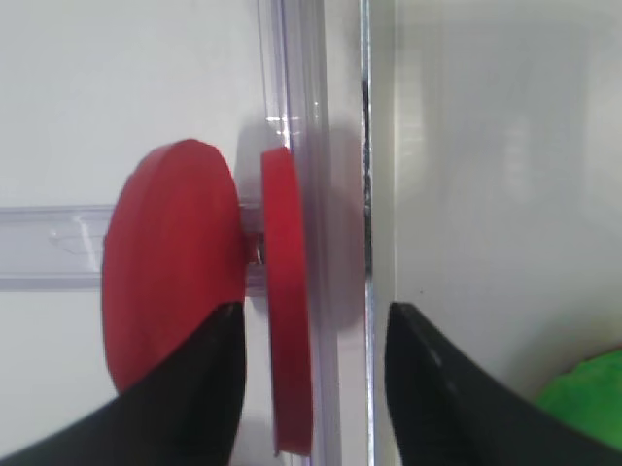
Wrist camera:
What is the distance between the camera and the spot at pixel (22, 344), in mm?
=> 208 millimetres.
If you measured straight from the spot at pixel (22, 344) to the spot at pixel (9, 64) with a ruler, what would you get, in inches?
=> 4.6 inches.
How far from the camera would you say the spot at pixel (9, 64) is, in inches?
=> 7.1 inches.
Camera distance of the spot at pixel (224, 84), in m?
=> 0.171 metres.
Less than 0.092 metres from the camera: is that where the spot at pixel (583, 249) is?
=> No.
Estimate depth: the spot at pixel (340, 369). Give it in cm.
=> 19.0 centimetres.
